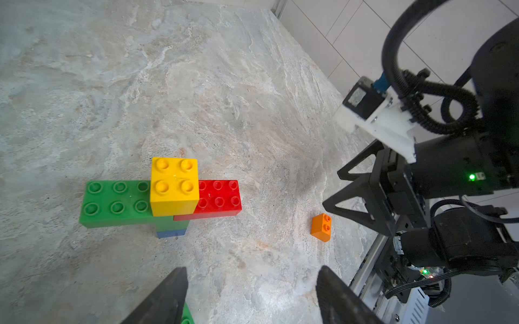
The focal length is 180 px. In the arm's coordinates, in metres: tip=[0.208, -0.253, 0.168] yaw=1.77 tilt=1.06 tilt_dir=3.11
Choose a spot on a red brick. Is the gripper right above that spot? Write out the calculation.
Red brick: at (219, 198)
Spot straight below the gripper: (203, 281)
Offset right in the image ≈ -0.010 m (as if seen from straight overhead; perspective puts the point's pixel right of the landing spot)
Offset up in the image ≈ 0.060 m
Image right, in the arm's axes = (cos(yaw), sin(yaw)) = (cos(1.77), sin(1.77)) = (-0.198, 0.980)
Image up, in the arm's axes = (-sin(yaw), cos(yaw)) = (-0.980, -0.198)
Move = offset right × image right + offset up × image up = -0.010 × (-0.198, 0.980) + 0.060 × (-0.980, -0.198) = (-0.057, -0.022) m
New position = tip + move = (0.208, -0.253) + (-0.057, -0.022) = (0.151, -0.275) m
Distance to move = √((-0.057)² + (-0.022)²) = 0.061 m
Lined up (within 0.02 m)? 0.061 ≥ 0.02, so no
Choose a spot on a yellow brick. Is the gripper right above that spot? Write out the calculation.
Yellow brick: at (174, 185)
Spot straight below the gripper: (203, 281)
Offset right in the image ≈ -0.048 m
Offset up in the image ≈ 0.050 m
Image right, in the arm's axes = (cos(yaw), sin(yaw)) = (cos(1.77), sin(1.77)) = (-0.198, 0.980)
Image up, in the arm's axes = (-sin(yaw), cos(yaw)) = (-0.980, -0.198)
Move = offset right × image right + offset up × image up = -0.048 × (-0.198, 0.980) + 0.050 × (-0.980, -0.198) = (-0.039, -0.057) m
New position = tip + move = (0.208, -0.253) + (-0.039, -0.057) = (0.169, -0.310) m
Distance to move = √((-0.039)² + (-0.057)²) = 0.069 m
Lined up (within 0.02 m)? 0.069 ≥ 0.02, so no
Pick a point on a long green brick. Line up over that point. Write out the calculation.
Long green brick: at (112, 202)
Spot straight below the gripper: (203, 281)
Offset right in the image ≈ -0.090 m
Offset up in the image ≈ 0.047 m
Image right, in the arm's axes = (cos(yaw), sin(yaw)) = (cos(1.77), sin(1.77)) = (-0.198, 0.980)
Image up, in the arm's axes = (-sin(yaw), cos(yaw)) = (-0.980, -0.198)
Move = offset right × image right + offset up × image up = -0.090 × (-0.198, 0.980) + 0.047 × (-0.980, -0.198) = (-0.028, -0.098) m
New position = tip + move = (0.208, -0.253) + (-0.028, -0.098) = (0.180, -0.351) m
Distance to move = √((-0.028)² + (-0.098)²) = 0.102 m
Already lined up (within 0.02 m)? 0.102 ≥ 0.02, so no
